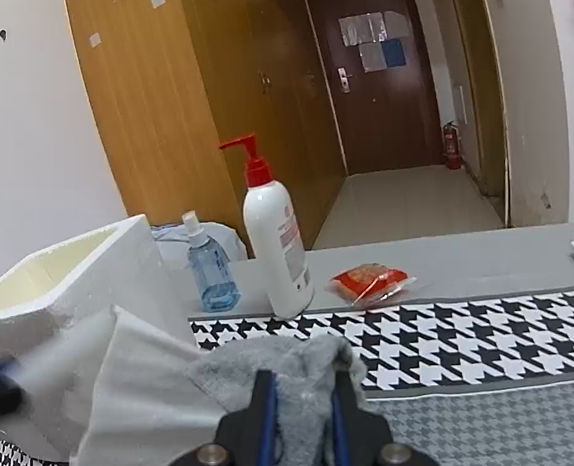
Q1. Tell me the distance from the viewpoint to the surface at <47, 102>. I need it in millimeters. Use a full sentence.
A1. Looking through the camera, the surface at <47, 102> is about 1285 millimeters away.

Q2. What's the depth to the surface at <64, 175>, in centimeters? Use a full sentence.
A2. The surface at <64, 175> has a depth from the camera of 136 centimeters.

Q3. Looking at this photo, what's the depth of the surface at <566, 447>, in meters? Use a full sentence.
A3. The estimated depth of the surface at <566, 447> from the camera is 0.17 meters.

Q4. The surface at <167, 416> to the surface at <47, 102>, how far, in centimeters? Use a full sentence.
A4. A straight line from the surface at <167, 416> to the surface at <47, 102> would be 162 centimeters long.

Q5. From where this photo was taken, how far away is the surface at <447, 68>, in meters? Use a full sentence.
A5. The camera sees the surface at <447, 68> at a depth of 3.23 meters.

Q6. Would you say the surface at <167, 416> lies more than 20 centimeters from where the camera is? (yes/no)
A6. no

